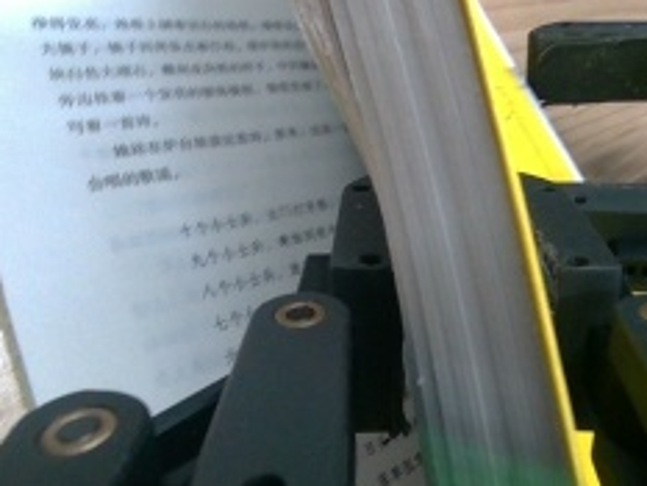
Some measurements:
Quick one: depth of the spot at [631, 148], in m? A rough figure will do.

0.21 m

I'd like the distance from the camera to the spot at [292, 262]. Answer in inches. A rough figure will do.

5 in

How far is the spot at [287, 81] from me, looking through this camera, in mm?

159 mm

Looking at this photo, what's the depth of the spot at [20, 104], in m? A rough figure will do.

0.13 m

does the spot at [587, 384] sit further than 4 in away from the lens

No

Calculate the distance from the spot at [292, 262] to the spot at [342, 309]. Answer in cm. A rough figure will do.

6 cm

